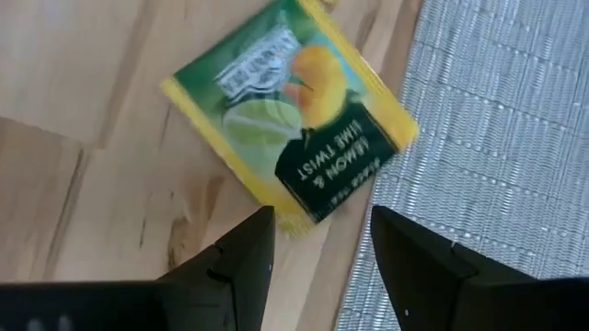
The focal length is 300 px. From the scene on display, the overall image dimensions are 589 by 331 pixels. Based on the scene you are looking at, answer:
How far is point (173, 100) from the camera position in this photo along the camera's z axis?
108mm

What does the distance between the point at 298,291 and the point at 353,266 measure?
0.076ft

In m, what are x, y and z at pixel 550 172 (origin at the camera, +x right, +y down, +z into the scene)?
(0.105, 0.002, 0.123)

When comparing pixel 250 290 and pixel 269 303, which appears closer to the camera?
pixel 250 290

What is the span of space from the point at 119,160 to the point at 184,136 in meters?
0.024

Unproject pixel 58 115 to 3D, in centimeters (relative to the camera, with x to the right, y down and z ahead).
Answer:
(-8.5, -1.8, 10.4)

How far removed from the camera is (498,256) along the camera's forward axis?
0.120m

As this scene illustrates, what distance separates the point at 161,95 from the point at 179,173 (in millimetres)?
29

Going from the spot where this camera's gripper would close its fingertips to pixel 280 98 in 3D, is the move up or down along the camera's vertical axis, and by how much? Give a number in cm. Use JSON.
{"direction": "up", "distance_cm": 4.4}

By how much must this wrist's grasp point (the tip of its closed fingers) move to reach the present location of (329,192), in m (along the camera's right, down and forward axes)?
(0.001, -0.009, 0.003)

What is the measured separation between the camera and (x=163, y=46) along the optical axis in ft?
0.354

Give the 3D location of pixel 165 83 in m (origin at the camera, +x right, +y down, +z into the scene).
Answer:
(-0.049, -0.030, 0.108)

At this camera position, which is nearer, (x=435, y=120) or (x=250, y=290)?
(x=250, y=290)

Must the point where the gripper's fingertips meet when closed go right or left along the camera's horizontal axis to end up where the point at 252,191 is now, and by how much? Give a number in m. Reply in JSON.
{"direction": "left", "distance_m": 0.028}

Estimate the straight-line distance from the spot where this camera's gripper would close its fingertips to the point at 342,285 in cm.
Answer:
2.8

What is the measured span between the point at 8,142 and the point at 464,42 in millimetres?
174

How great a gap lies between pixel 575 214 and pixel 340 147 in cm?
10.5

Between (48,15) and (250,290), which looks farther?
(48,15)

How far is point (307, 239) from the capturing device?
0.113 m

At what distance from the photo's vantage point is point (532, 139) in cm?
12.3

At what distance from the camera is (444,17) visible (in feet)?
0.391

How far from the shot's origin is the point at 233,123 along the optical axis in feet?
0.359

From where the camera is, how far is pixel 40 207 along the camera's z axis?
0.338 ft

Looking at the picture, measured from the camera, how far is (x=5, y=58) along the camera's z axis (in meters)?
0.102

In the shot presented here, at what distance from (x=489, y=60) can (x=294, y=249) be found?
0.110 m
